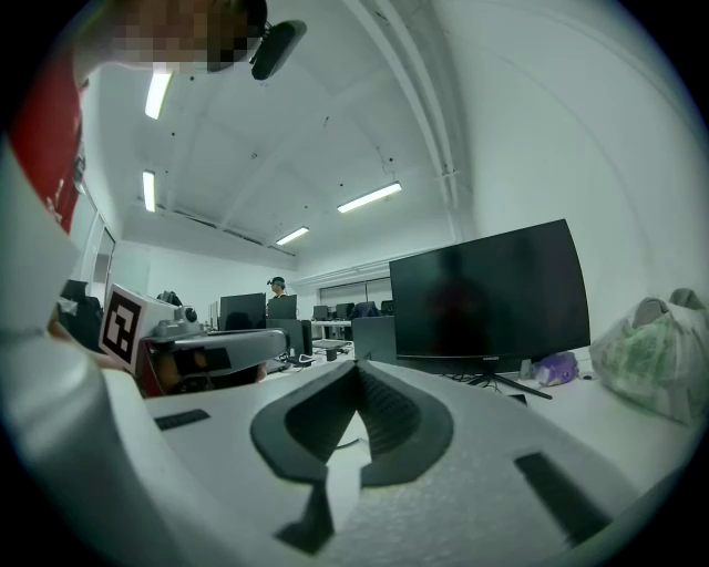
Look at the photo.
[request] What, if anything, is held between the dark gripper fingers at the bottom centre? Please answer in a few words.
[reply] Nothing; it appears empty
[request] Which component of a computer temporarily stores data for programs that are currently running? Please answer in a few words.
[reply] Random-access memory (RAM)
[request] Depth reading at pixel (x=302, y=385)?
[reply] approx. 0.07 m
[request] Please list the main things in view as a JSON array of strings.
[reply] ["monitors", "desks", "plastic bag", "purple package", "ceiling lights", "black-and-white square marker", "gripper fingers", "people"]
[request] please estimate depth for pixel (x=299, y=265)
[reply] approx. 5.79 m
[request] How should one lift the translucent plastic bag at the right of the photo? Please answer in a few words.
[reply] Gently, by its gathered top
